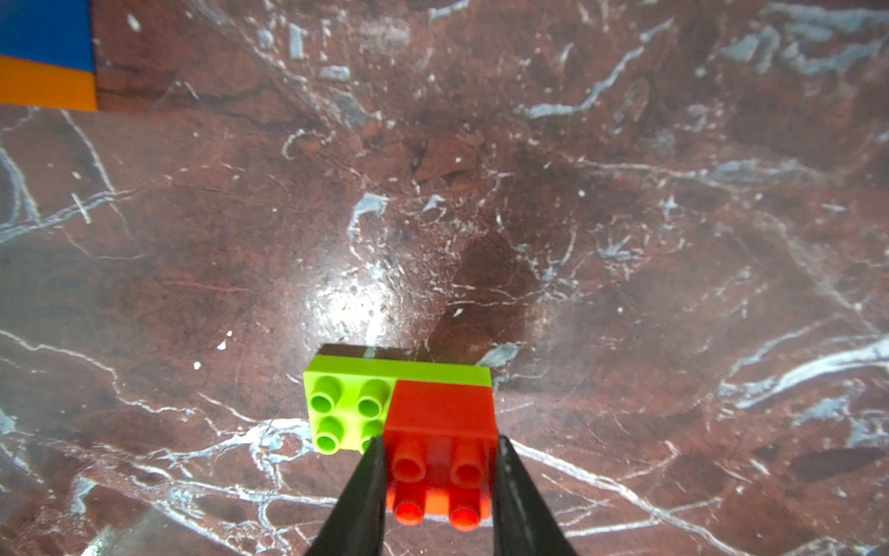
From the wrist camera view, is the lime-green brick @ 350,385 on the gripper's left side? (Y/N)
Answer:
Y.
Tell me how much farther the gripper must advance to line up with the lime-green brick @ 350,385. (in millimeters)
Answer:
16mm.
